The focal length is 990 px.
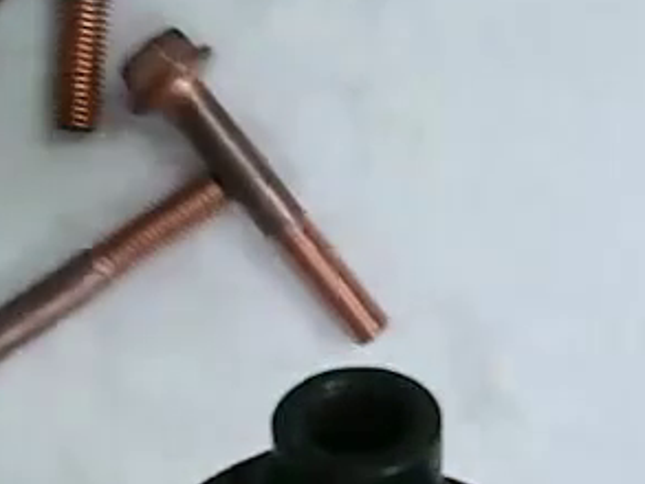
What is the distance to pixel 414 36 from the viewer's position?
215 mm

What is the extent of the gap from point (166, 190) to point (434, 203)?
0.057m

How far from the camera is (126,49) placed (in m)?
0.216

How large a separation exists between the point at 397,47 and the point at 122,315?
0.081m

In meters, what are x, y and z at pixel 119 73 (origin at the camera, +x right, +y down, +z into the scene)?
(-0.042, -0.034, 0.215)

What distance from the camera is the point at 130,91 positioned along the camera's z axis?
209 millimetres

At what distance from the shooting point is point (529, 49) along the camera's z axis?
21.4cm

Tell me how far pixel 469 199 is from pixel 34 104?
0.093 m

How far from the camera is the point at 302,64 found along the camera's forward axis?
0.215 m

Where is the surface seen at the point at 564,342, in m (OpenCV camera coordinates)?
(0.053, 0.022, 0.212)

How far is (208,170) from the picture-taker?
0.212m

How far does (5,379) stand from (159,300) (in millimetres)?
37

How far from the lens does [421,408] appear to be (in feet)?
0.386

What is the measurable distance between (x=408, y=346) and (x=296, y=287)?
27 millimetres

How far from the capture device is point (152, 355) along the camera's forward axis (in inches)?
8.42

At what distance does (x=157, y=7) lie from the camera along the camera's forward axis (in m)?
0.216

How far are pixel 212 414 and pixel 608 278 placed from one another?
9.1 cm

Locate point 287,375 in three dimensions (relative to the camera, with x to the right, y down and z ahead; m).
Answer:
(-0.008, 0.029, 0.213)
